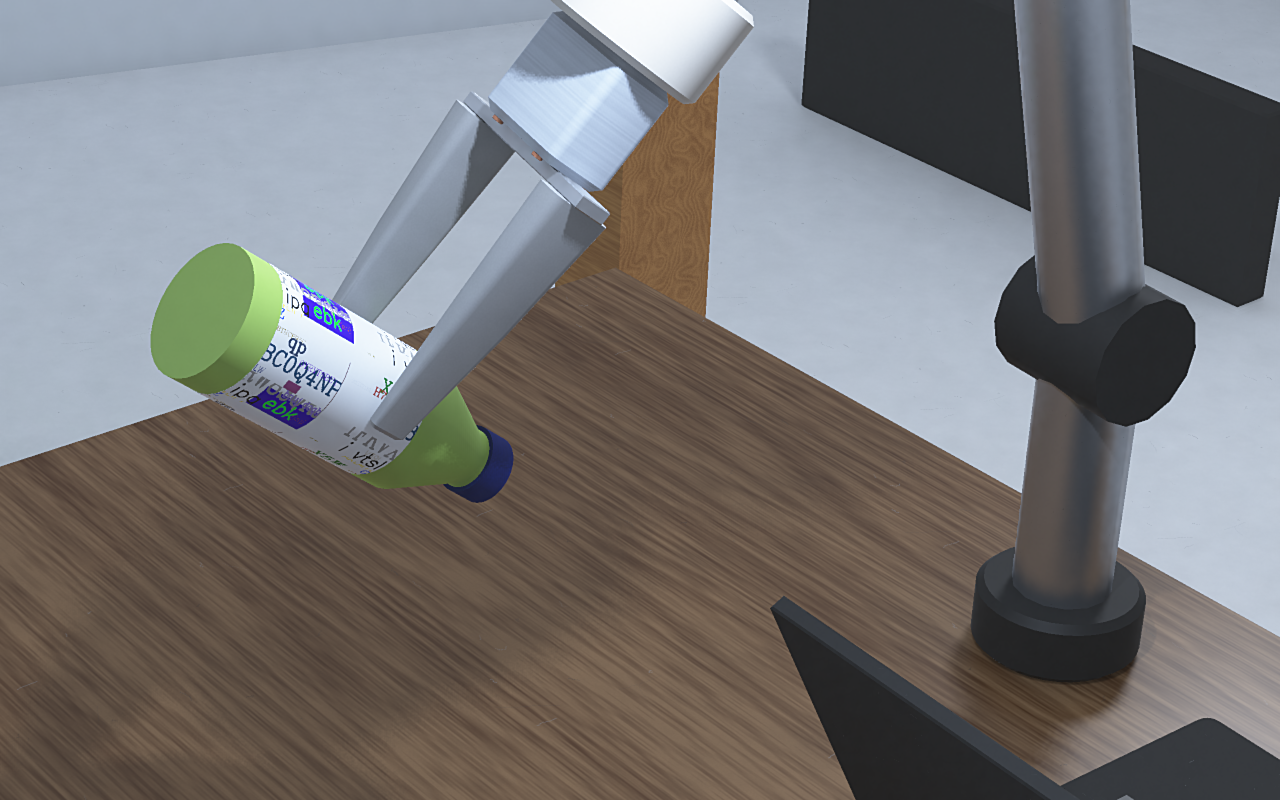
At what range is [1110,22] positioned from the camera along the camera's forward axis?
123.3 cm

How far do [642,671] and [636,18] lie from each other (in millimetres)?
459

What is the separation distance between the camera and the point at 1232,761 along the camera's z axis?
4.373ft

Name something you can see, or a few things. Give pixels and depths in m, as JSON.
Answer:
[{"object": "bottle", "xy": [313, 375], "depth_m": 1.051}]

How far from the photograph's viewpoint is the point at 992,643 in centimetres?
141.6

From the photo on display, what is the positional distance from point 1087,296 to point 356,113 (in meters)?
3.05

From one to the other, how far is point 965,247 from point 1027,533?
8.360 feet

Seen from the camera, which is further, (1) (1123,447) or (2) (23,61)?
(2) (23,61)

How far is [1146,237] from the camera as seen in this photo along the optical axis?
3870mm

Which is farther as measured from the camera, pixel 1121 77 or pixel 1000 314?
pixel 1000 314

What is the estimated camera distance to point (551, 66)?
3.526ft

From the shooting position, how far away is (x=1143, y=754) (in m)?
1.33

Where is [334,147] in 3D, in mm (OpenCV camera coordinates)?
(-461, -381, 4146)

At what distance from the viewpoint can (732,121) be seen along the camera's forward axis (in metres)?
4.30

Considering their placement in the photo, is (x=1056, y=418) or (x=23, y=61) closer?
(x=1056, y=418)

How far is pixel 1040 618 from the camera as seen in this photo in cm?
139.7

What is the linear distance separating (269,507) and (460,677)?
0.20m

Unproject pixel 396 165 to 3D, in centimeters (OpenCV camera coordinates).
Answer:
(-36.3, -35.0, 409.5)
